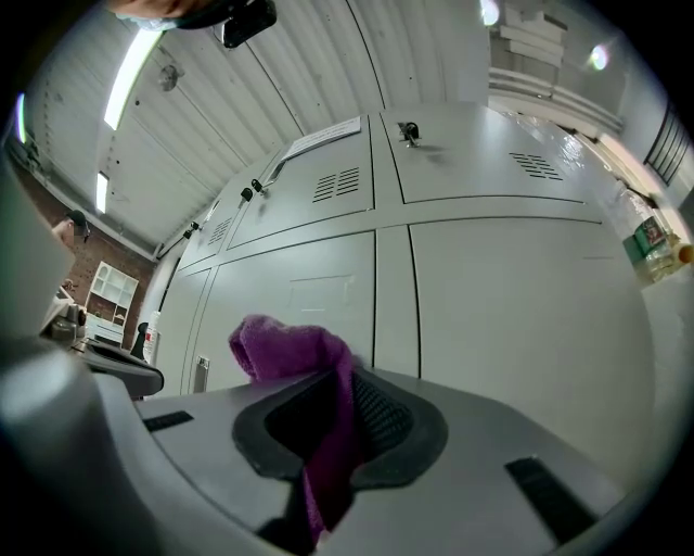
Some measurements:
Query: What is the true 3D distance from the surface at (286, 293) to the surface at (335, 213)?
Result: 0.105 m
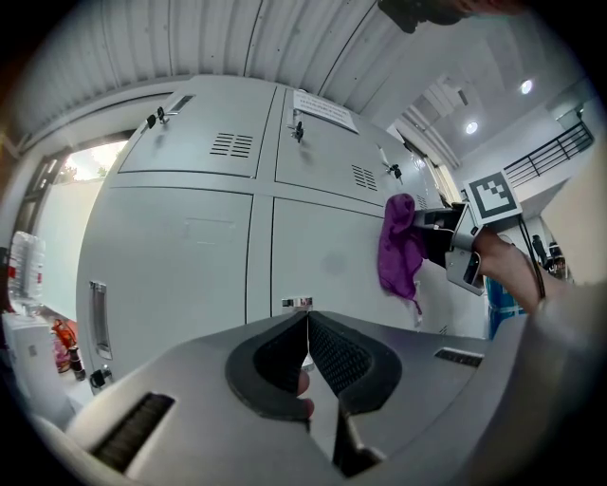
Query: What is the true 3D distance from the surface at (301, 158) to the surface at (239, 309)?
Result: 0.274 m
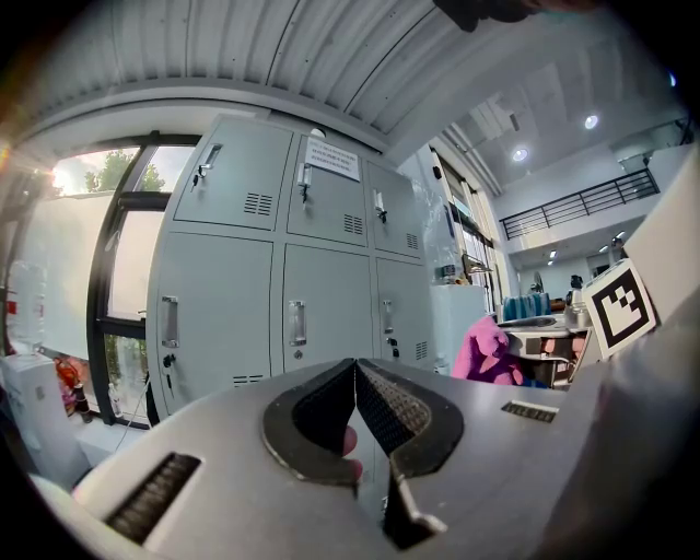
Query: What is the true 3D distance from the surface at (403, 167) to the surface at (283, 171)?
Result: 1.712 m
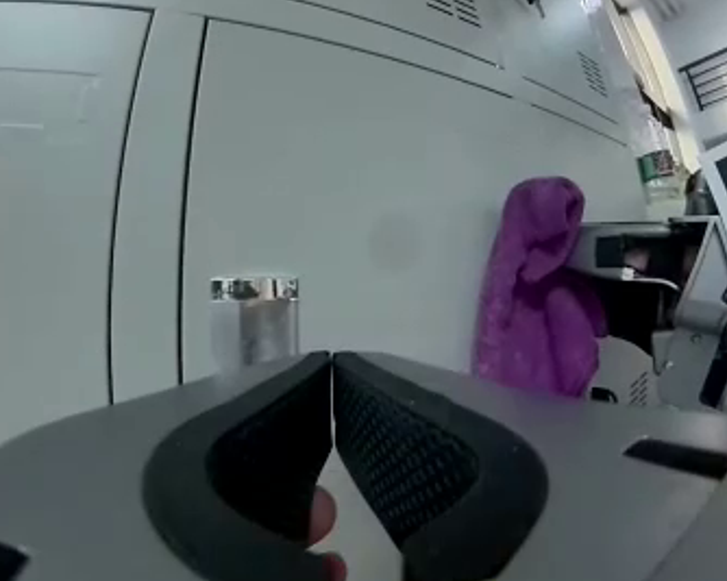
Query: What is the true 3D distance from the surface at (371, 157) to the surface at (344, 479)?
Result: 0.185 m
